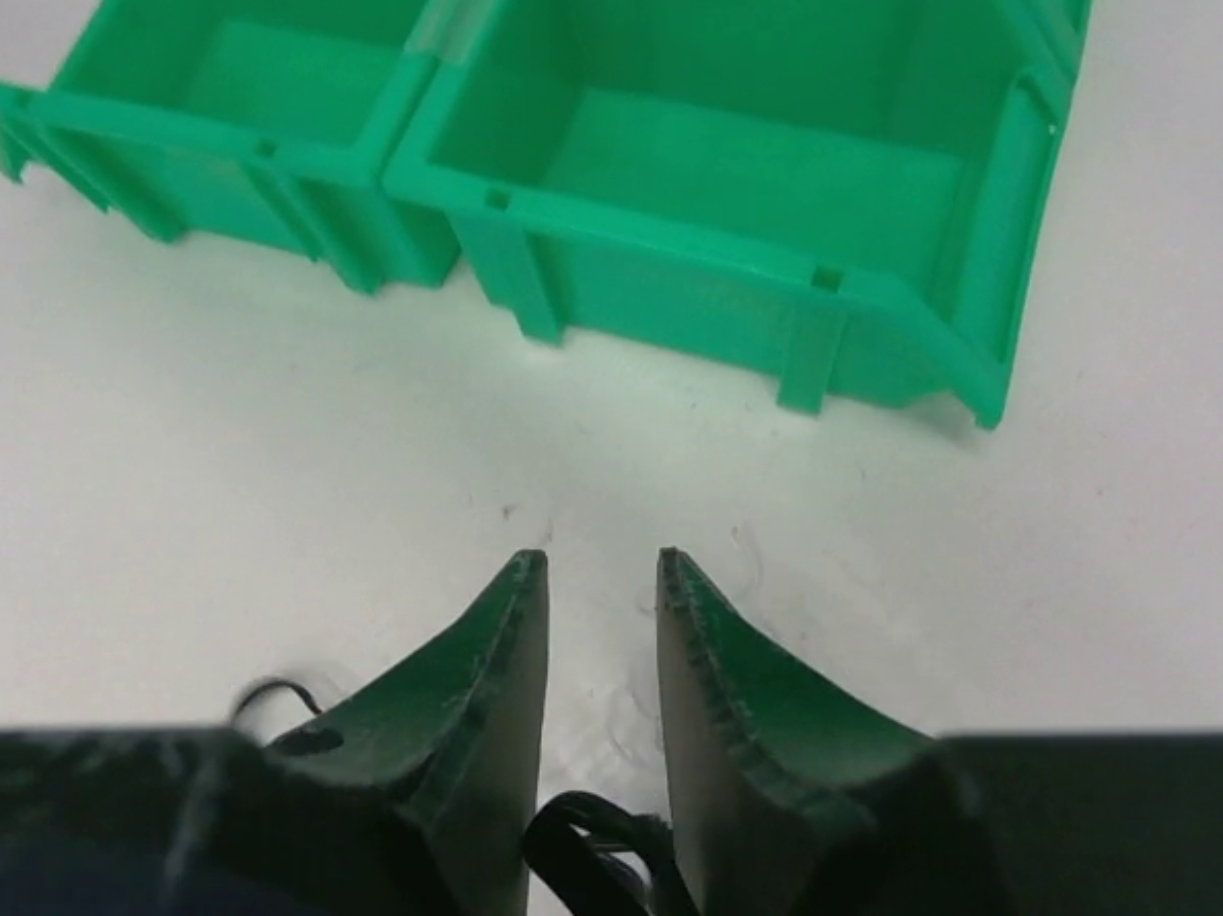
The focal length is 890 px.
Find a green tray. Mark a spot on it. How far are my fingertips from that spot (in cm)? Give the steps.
Where the fingertips would meet: pixel (600, 573), depth ~ 14.9 cm
Green tray: pixel (703, 274), depth ~ 23.7 cm
Ahead = object depth - fingertip depth = 23.7 - 14.9 = 8.8 cm
Right of the fingertips ~ 2.6 cm
Down from the fingertips ~ -6.9 cm
Distance = sqrt(ahead**2 + right**2 + down**2) = sqrt(8.8**2 + 2.6**2 + (-6.9)**2) = 11.5 cm
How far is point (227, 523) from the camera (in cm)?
30.0
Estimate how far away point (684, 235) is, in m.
0.23
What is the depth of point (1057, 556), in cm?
26.4
